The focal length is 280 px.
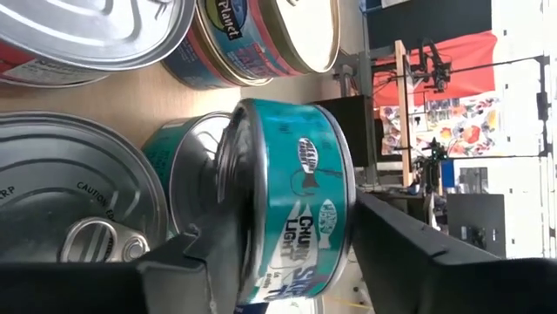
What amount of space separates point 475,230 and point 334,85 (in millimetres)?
2024

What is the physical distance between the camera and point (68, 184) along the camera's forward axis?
94 mm

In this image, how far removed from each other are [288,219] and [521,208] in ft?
16.27

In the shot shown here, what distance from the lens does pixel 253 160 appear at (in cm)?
9.3

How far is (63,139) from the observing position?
0.306 ft

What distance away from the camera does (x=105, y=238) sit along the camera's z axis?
10.3cm

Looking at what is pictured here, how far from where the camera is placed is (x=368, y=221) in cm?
8.6

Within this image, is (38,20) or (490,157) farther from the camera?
(490,157)

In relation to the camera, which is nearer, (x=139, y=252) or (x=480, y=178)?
(x=139, y=252)

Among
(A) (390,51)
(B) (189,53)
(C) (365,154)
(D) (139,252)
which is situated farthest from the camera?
(A) (390,51)

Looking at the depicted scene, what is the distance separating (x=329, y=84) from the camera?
3214mm

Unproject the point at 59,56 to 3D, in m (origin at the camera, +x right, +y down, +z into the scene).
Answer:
(-0.051, -0.023, 0.067)

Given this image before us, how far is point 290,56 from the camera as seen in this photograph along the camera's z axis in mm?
134

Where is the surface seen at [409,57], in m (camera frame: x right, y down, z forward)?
(1.270, -0.930, 2.691)

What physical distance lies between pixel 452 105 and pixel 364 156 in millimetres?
2390

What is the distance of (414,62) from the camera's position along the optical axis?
2.79 m

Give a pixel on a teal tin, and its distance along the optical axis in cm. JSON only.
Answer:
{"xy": [296, 201], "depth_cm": 8.7}

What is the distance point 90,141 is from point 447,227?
3.07 metres
